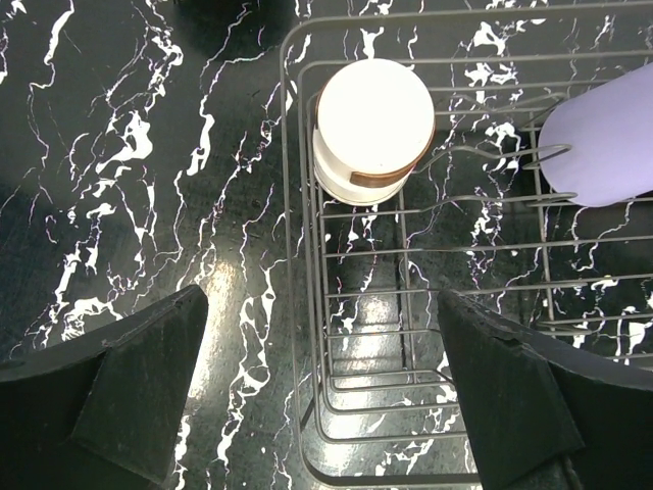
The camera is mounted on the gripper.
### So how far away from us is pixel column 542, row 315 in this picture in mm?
324

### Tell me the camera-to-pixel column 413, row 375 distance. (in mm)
318

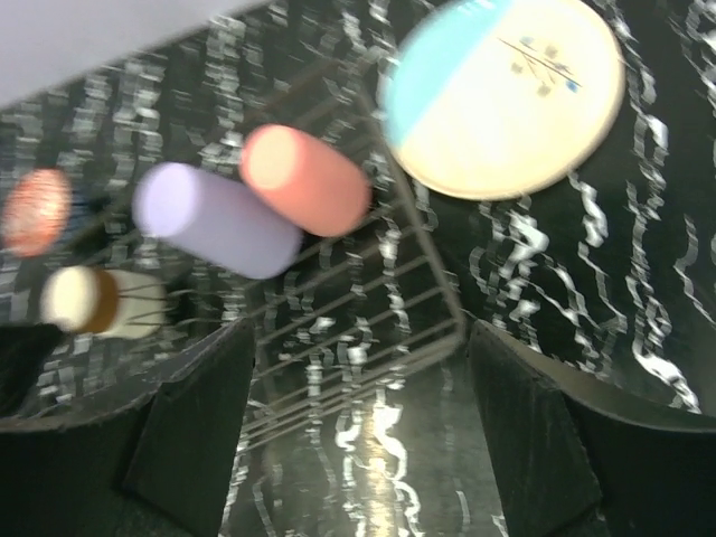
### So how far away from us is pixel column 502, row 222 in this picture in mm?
385

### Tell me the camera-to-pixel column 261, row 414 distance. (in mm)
444

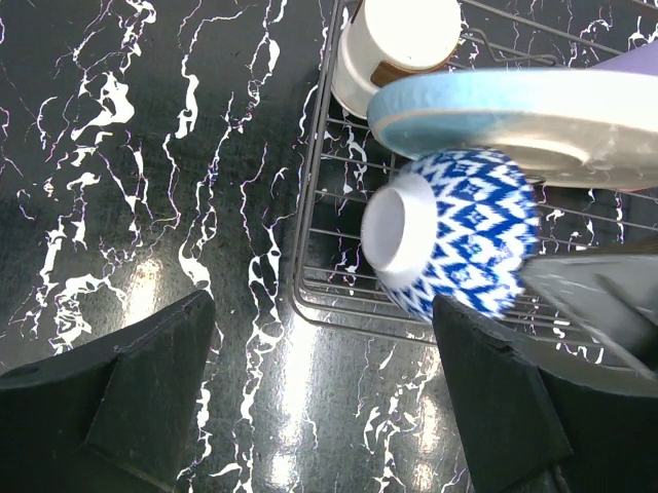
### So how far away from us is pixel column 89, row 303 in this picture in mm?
293

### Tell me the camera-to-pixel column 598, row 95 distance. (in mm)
166

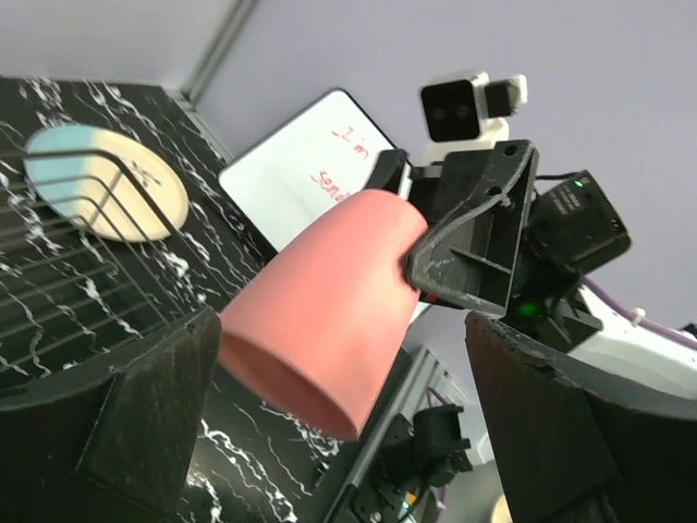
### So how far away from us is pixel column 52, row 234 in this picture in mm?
498

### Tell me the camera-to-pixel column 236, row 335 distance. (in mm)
161

